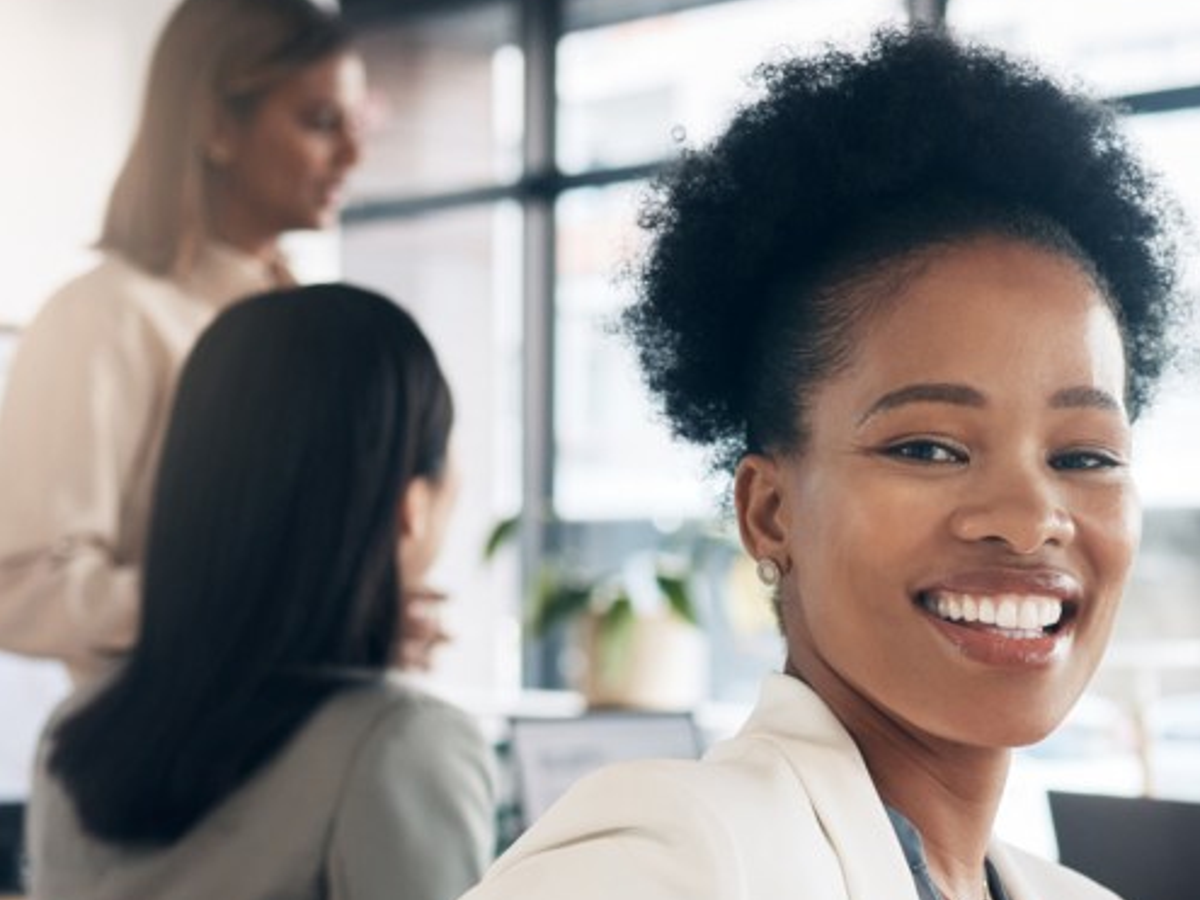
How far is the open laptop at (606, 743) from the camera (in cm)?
319.5
